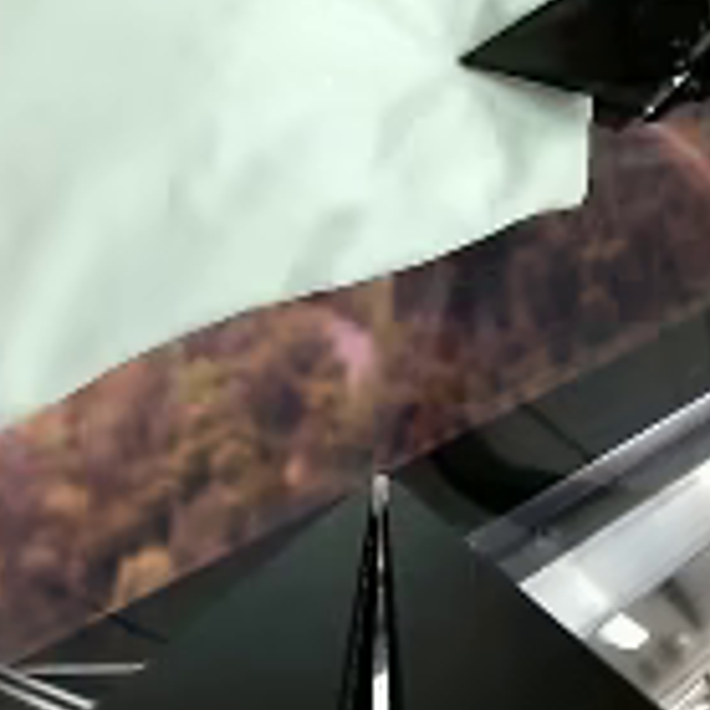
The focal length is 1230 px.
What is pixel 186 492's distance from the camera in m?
0.42

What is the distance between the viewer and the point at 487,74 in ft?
1.61

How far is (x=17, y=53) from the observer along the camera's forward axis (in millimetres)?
371

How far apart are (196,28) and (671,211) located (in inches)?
10.52

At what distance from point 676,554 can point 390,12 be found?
0.29m

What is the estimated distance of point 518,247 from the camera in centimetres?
51.5

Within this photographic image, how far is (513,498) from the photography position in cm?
51.8

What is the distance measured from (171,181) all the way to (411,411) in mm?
138

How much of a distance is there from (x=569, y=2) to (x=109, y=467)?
9.58 inches

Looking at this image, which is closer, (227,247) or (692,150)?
(227,247)

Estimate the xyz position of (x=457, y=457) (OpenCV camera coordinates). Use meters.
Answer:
(0.041, 0.041, 0.496)

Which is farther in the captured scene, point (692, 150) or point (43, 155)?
point (692, 150)

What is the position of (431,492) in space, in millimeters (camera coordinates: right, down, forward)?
(30, 55, 489)

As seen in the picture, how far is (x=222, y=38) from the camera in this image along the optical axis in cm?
41.6

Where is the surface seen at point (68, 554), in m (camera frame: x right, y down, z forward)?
(-0.090, 0.063, 0.390)

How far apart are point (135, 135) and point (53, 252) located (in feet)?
0.16

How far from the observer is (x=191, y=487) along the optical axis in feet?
1.37

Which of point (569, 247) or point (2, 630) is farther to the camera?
point (569, 247)

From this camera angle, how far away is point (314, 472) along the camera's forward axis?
1.473ft

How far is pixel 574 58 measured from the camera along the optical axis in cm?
46.8

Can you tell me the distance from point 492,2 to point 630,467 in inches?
8.67
